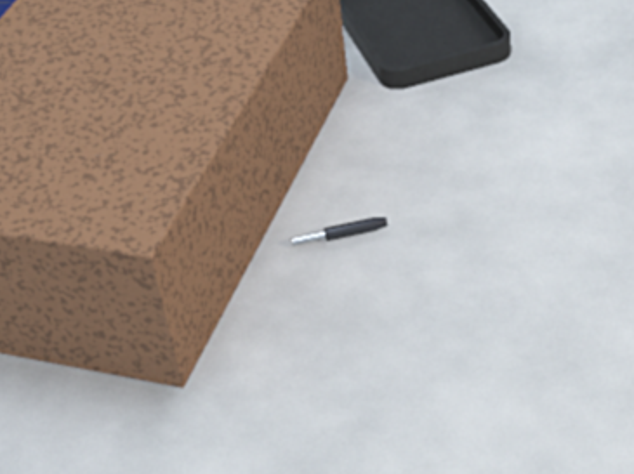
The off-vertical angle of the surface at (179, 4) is 90 deg.
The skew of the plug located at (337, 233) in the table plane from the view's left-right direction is 12 deg.
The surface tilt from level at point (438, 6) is 0 deg.
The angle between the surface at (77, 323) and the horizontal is 90 deg.
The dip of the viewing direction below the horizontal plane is 40 deg.
